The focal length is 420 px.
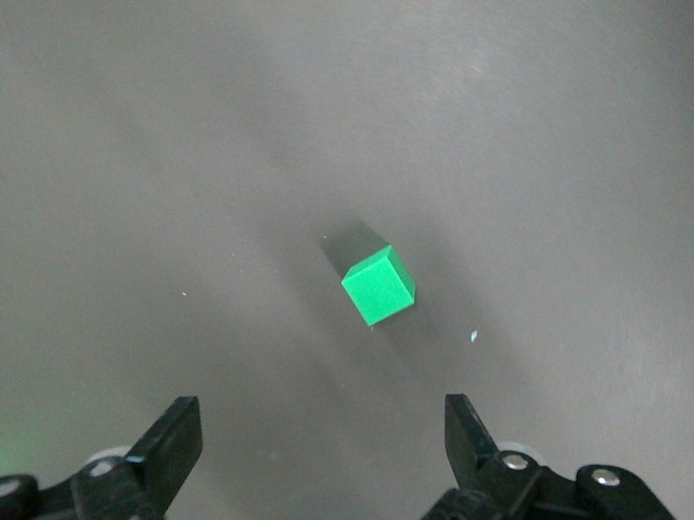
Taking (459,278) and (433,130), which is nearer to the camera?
(433,130)

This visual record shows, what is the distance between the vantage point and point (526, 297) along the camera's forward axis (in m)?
0.29

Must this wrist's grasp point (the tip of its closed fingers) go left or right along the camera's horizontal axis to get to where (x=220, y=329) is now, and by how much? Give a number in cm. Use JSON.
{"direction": "left", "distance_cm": 9.1}

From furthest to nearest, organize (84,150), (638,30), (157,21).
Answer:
(84,150), (157,21), (638,30)

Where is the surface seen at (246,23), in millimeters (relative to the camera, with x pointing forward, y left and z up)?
(269, 67, 156)

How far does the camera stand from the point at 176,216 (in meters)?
0.31

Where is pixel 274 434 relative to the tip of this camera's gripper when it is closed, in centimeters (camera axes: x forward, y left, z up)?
(18.2, 5.2, -7.9)

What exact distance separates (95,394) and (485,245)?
0.35 meters

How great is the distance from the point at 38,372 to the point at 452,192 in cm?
38.2

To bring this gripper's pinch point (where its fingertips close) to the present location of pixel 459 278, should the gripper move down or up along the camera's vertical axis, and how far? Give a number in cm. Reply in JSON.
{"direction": "up", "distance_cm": 5.2}

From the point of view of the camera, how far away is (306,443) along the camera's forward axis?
34.4 cm

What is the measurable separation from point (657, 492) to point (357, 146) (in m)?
0.33

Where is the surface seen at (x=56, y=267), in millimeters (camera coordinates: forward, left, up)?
(336, 237, -2)

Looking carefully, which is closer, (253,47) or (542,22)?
(542,22)

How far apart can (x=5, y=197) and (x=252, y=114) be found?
21.5cm

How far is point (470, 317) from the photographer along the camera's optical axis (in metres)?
0.30

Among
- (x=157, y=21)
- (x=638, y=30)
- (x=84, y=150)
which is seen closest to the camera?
(x=638, y=30)

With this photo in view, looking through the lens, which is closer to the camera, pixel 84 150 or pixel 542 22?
pixel 542 22

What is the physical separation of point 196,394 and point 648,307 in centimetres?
34.3

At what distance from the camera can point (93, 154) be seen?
0.31 metres

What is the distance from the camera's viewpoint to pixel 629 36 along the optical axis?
239 millimetres

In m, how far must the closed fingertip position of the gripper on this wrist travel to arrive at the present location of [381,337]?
0.15

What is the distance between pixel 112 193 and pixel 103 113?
57mm

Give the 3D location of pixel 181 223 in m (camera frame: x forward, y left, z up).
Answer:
(0.312, 0.126, 0.031)

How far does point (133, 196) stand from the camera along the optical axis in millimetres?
311

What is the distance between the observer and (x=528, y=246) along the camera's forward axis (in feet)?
0.91

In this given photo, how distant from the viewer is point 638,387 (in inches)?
11.42
